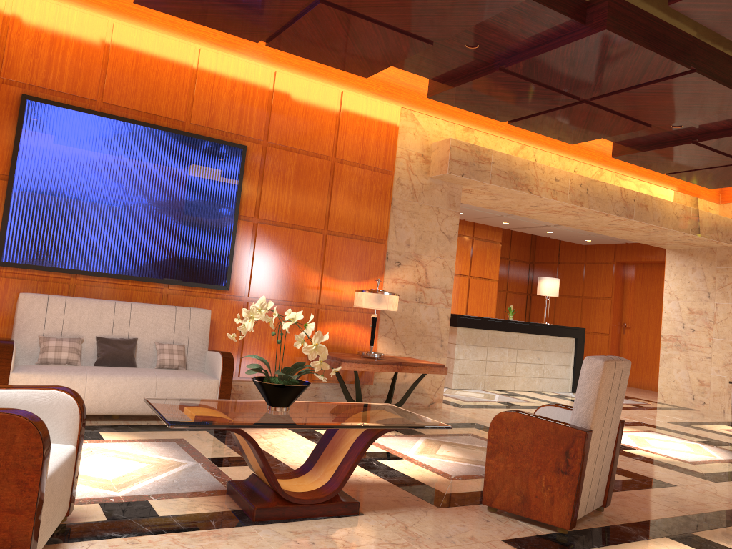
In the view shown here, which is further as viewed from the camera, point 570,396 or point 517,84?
point 570,396

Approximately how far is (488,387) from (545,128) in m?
4.70

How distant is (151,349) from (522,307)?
11.9 m

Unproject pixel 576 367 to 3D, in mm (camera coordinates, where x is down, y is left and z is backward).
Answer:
(2063, -3683, -11082)

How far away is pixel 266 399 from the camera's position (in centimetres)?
345

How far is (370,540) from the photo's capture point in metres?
3.03

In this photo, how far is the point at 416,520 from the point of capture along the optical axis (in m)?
3.39

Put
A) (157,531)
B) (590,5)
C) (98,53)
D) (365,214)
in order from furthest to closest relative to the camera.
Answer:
(365,214)
(98,53)
(590,5)
(157,531)

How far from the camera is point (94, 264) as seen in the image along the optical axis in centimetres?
557

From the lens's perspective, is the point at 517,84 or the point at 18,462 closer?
the point at 18,462

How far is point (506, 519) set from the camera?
3.56 meters

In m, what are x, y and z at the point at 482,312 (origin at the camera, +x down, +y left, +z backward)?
(1.30, -2.41, -13.06)

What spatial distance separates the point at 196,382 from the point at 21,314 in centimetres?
148

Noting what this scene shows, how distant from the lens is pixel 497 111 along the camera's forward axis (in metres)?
6.63

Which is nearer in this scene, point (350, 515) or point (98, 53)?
point (350, 515)

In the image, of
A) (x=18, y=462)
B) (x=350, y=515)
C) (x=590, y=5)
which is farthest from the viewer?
(x=590, y=5)

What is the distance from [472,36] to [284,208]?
258cm

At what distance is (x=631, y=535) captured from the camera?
352 cm

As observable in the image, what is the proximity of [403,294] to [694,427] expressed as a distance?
14.2ft

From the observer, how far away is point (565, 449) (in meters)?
3.42

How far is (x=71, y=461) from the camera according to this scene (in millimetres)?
2716

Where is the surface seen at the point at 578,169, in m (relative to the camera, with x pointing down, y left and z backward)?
(-1.14, -3.02, -9.01)

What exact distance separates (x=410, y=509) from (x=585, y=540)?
0.94 m
